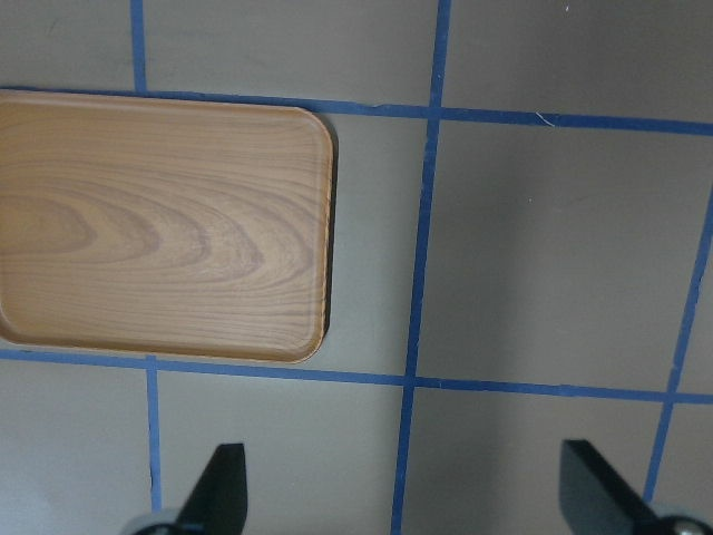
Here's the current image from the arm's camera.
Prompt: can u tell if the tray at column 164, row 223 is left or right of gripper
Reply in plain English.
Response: To reach the tray, the hand has to go left.

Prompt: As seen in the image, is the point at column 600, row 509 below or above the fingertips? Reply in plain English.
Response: The point at column 600, row 509 appears below the fingertips in the image.

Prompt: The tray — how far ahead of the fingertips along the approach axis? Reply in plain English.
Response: Looking down the gripper's axis, the fingertips are behind the tray by 30.1 cm.

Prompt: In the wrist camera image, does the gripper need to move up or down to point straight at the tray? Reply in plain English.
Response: In the gripper's camera frame, the direction toward the tray is up.

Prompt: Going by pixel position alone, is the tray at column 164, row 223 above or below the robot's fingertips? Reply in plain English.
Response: In the image, the tray at column 164, row 223 is above the robot's fingertips.

